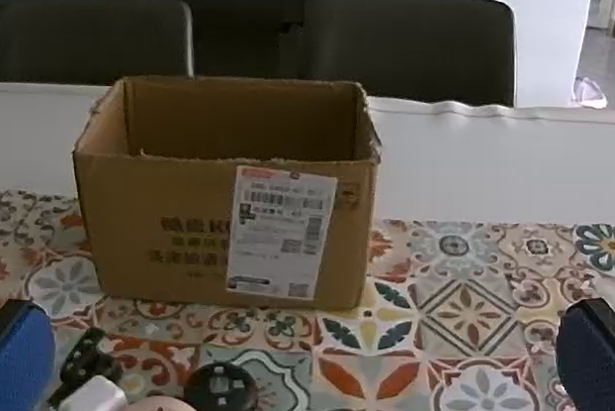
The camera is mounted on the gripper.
need width of the cardboard box near (221,191)
Tell me briefly. The width across the cardboard box near (221,191) works out to 23.0 cm.
Compute the depth of the patterned table runner near (446,357) in camera coordinates. Tell me briefly. Along the camera's viewing axis, the patterned table runner near (446,357) is 47.1 cm out.
